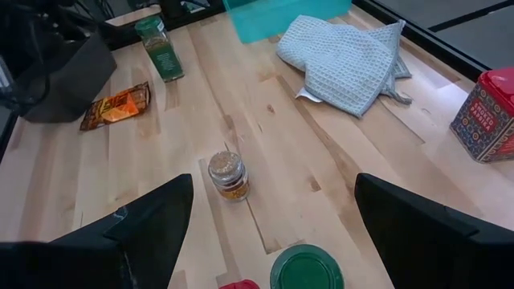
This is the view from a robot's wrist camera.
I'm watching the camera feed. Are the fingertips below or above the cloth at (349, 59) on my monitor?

Below

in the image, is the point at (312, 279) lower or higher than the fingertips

Lower

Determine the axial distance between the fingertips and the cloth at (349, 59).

331 millimeters

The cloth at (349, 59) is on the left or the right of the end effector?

Right

